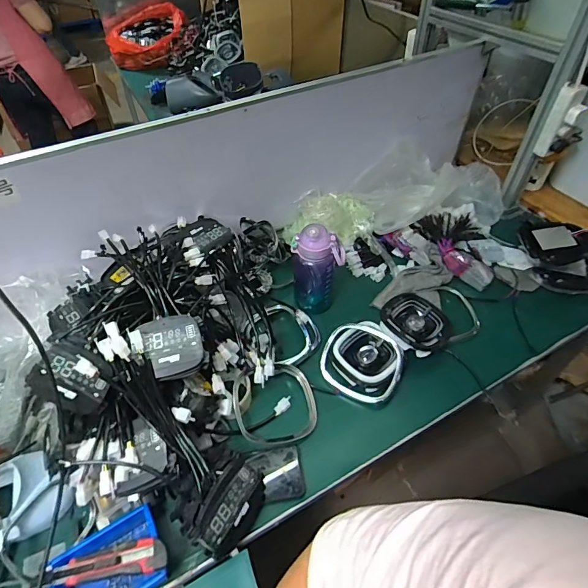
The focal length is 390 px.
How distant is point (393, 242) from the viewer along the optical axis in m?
1.02

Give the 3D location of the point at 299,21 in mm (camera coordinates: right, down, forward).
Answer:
(24, -1161, 1510)

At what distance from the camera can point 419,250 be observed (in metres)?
0.99

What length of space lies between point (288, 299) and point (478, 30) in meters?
0.94

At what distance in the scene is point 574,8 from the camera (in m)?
0.85

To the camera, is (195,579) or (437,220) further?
(437,220)

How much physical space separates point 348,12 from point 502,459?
1887mm

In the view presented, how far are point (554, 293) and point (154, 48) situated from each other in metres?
1.96

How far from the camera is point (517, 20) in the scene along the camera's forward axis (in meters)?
0.96

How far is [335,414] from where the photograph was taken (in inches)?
31.65

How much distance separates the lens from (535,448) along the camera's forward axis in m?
1.48

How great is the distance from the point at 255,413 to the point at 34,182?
0.61m

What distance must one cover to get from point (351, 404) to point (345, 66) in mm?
1709

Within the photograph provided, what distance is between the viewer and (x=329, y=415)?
79.8 centimetres

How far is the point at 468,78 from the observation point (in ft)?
3.45

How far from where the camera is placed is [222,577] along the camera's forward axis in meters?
0.63

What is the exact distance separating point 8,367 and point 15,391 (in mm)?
49

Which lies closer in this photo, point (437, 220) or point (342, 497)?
point (437, 220)

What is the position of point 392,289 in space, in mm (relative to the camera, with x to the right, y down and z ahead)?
(227, -19, 950)

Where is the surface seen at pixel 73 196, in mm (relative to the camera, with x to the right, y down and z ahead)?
(-460, -202, 765)

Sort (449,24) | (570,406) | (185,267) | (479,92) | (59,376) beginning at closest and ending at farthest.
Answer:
(59,376) < (185,267) < (449,24) < (479,92) < (570,406)

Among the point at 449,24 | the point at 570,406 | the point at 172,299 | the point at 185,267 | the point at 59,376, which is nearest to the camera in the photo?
the point at 59,376
